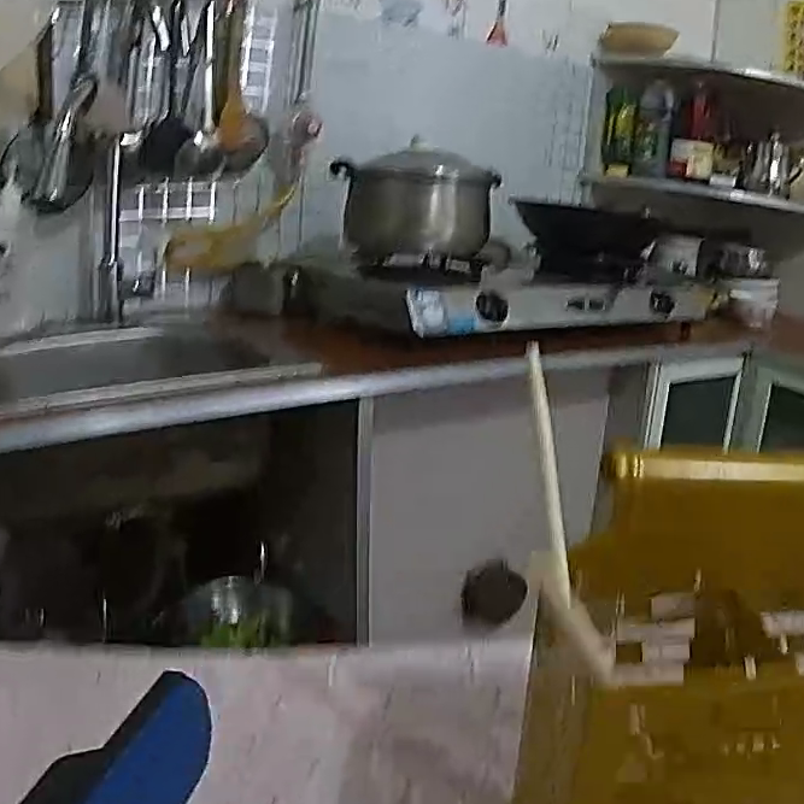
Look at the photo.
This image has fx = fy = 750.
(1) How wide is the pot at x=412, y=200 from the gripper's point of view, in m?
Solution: Roughly 0.234 metres.
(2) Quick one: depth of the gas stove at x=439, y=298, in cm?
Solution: Roughly 104.6 centimetres.
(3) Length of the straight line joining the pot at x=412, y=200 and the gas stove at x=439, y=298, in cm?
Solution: Roughly 19.3 centimetres.
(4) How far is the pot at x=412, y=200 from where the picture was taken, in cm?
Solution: Roughly 110.8 centimetres.
